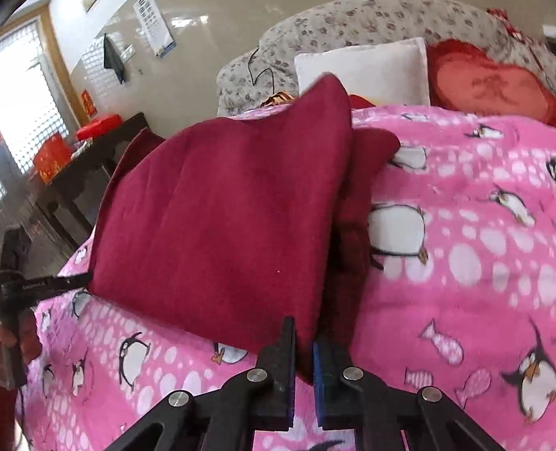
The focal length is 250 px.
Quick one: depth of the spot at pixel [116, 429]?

0.118 metres

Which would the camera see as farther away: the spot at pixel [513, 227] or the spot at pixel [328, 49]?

the spot at pixel [328, 49]

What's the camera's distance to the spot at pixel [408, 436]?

0.048 metres

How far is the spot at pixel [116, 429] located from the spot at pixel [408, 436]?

0.207 metres

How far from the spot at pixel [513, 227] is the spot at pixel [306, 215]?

0.134 metres

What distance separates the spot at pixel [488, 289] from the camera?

0.090 metres

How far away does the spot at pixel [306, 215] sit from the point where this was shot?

0.135 metres

